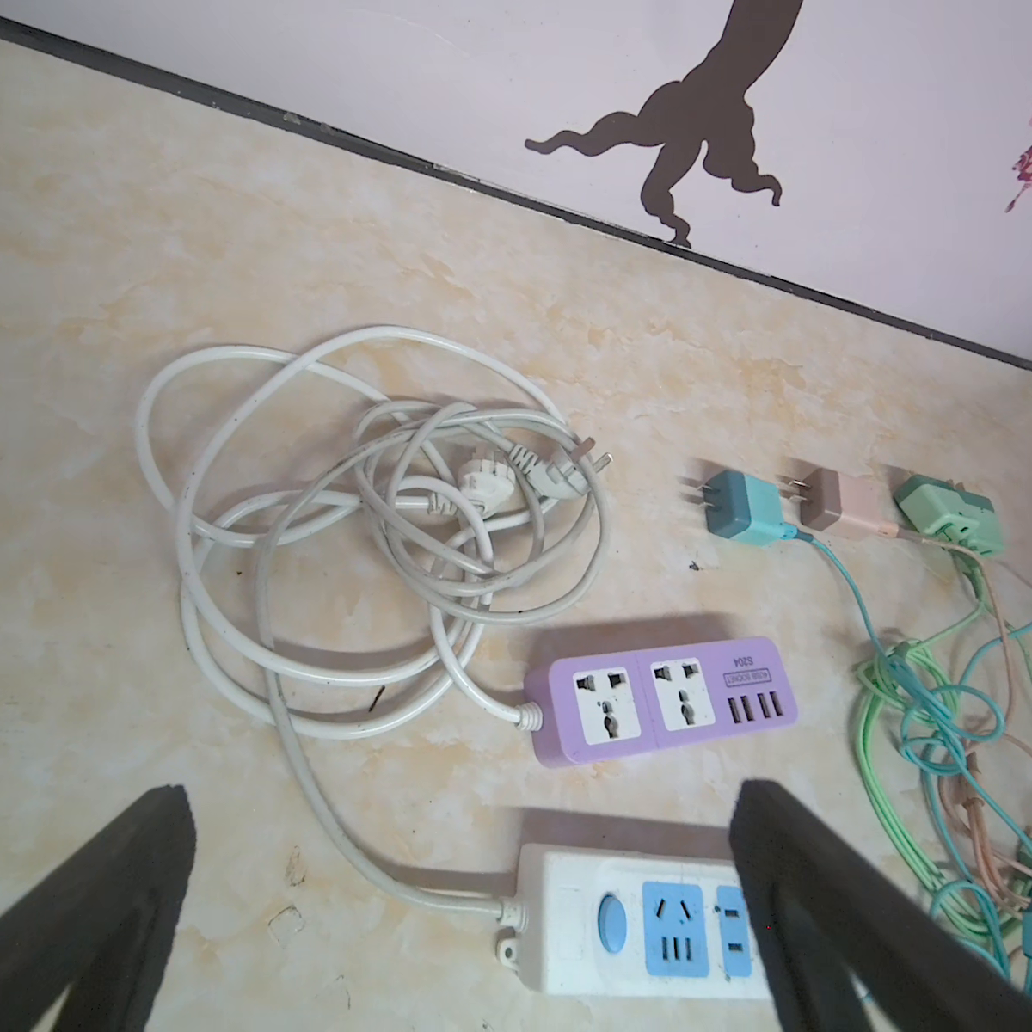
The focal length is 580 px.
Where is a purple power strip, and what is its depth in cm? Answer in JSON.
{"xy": [647, 700], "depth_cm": 31.2}
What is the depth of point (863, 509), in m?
0.432
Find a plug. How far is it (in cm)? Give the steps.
Pixel: (744, 500)
Edge pixels: (741, 542), (760, 479)
Apparent size = √((760 - 741)² + (542 - 479)²) = 66 px
True size ≈ 4.5 cm
Distance from the camera = focal length · true size / apparent size = 580 · 4.5 / 66 = 39.5 cm
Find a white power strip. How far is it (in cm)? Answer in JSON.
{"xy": [635, 926], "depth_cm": 26.4}
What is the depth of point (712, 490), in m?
0.419
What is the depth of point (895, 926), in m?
0.063
